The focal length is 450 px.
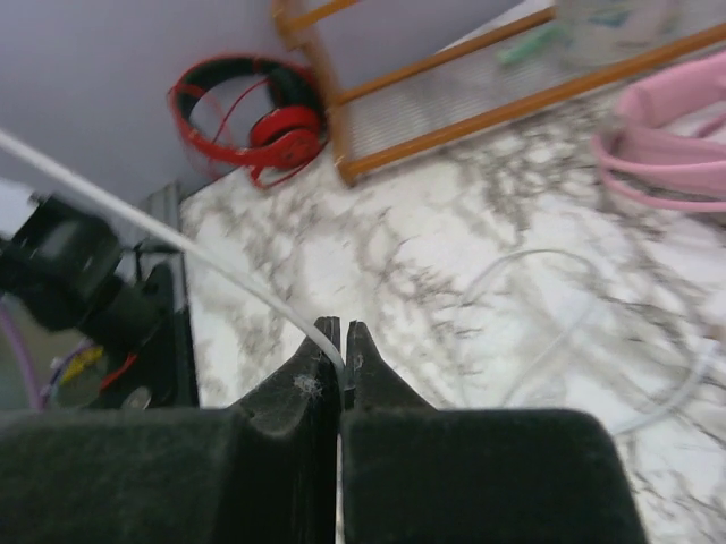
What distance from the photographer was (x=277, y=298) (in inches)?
15.10

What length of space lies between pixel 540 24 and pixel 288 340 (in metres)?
0.464

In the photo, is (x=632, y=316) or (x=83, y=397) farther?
(x=83, y=397)

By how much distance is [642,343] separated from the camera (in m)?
0.259

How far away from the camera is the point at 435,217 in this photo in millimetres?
397

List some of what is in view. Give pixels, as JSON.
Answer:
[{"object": "thin white cable", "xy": [214, 265]}]

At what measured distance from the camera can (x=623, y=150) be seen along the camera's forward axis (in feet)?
1.092

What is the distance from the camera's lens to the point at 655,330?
0.856ft

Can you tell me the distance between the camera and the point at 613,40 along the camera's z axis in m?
0.403

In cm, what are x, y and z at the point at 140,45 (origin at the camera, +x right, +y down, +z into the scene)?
(-28.0, -28.3, 54.3)

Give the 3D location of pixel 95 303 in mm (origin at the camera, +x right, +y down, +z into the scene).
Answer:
(-228, 23, 371)

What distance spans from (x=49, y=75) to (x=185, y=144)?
0.169 metres

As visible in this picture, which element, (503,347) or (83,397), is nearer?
(503,347)

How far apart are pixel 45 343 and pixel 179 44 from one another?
15.57 inches

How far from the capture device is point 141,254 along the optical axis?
1.739 feet

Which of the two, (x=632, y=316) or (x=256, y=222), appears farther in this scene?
(x=256, y=222)

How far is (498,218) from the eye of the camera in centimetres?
36.8

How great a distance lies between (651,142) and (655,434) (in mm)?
190
